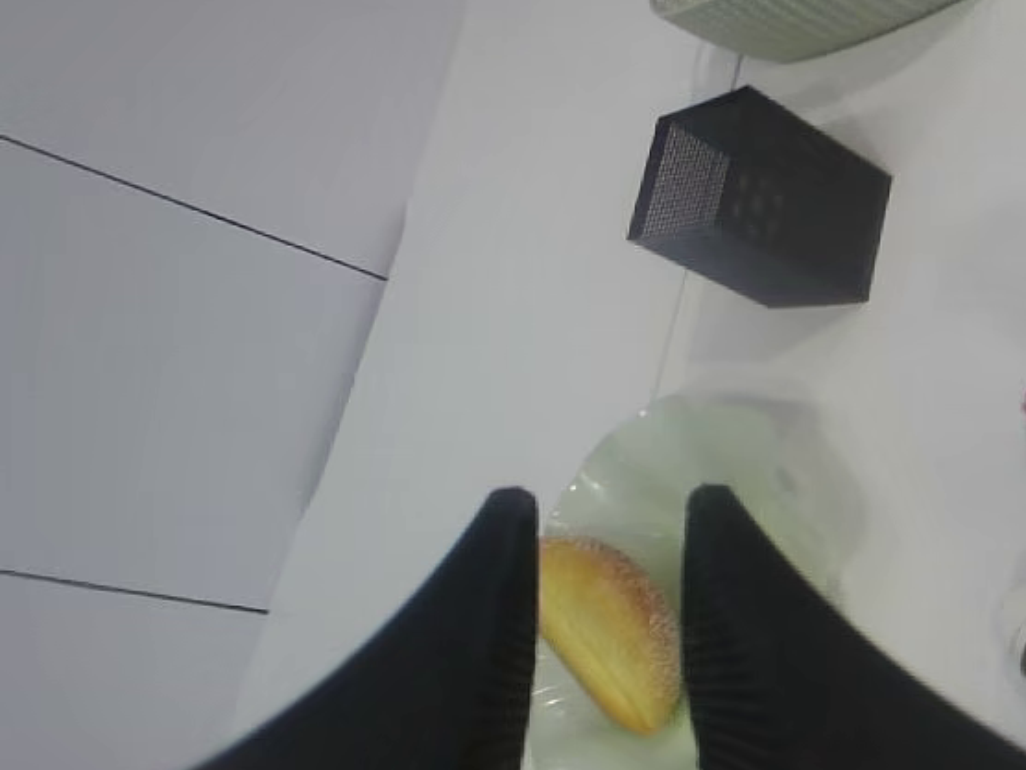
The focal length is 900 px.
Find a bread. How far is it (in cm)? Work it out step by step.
Location: (609, 621)
Endpoints: (566, 662), (656, 589)
Size in pixels = √((656 − 566)² + (662 − 589)²) = 116 px
True size ≈ 5.9 cm
Depth = focal length × true size / size in pixels = 900 × 5.9 / 116 = 45.8 cm
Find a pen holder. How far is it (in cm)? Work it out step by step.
Location: (757, 200)
Endpoints: (652, 146), (876, 252)
Size in pixels = √((876 − 652)² + (252 − 146)²) = 248 px
True size ≈ 12.9 cm
Depth = focal length × true size / size in pixels = 900 × 12.9 / 248 = 46.8 cm
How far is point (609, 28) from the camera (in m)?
0.825
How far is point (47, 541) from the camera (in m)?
0.916
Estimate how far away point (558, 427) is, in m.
0.678
